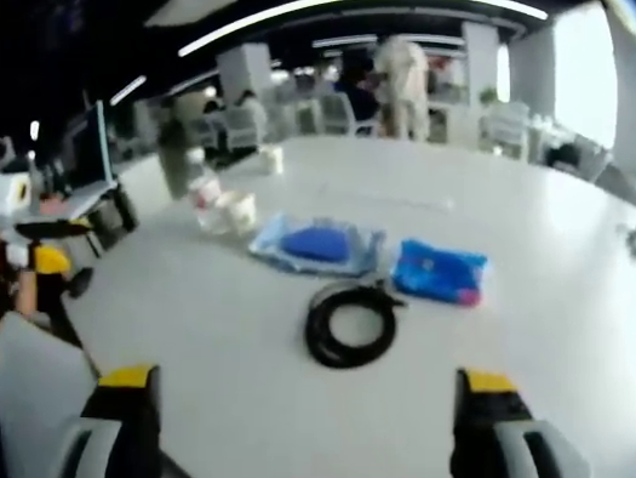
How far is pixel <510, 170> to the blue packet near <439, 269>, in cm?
68
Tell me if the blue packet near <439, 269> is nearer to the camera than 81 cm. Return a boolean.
True
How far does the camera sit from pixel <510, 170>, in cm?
68
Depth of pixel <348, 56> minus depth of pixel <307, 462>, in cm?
262
